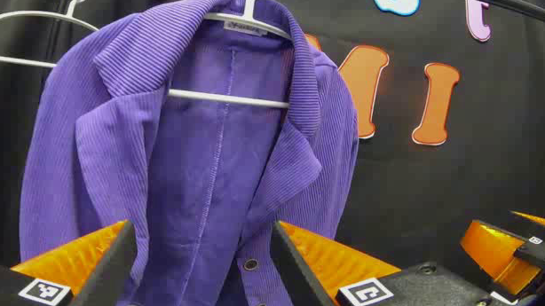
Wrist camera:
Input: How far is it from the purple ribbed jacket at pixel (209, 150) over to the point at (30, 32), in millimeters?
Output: about 736 millimeters
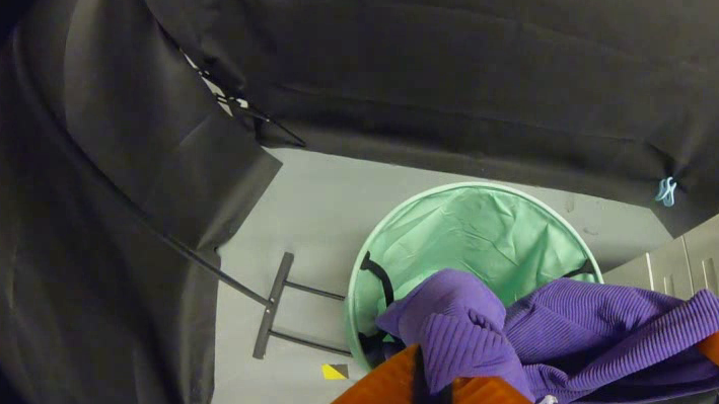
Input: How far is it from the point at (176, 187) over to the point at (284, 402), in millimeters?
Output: about 651 millimeters
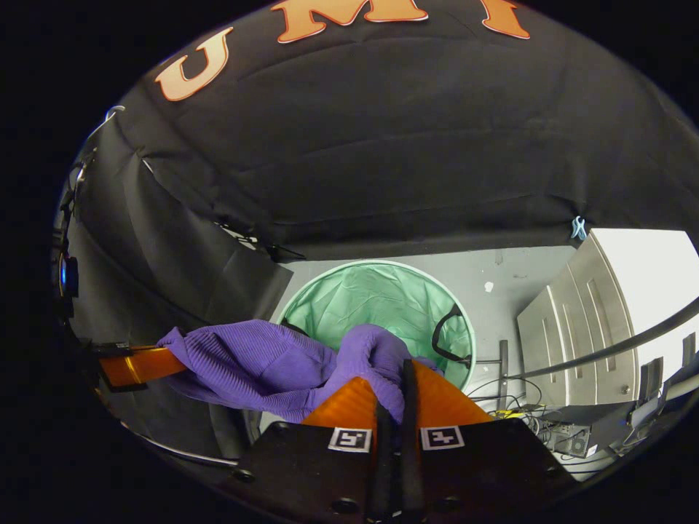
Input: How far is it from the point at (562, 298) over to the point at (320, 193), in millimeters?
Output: about 801 millimeters
